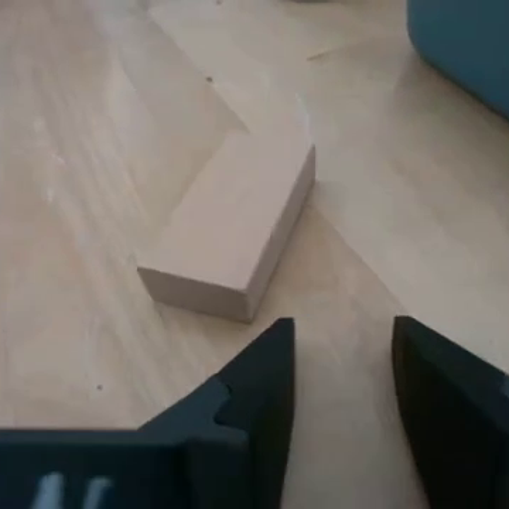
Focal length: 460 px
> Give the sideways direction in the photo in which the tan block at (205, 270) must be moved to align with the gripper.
right
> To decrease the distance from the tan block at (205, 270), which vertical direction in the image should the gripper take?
up
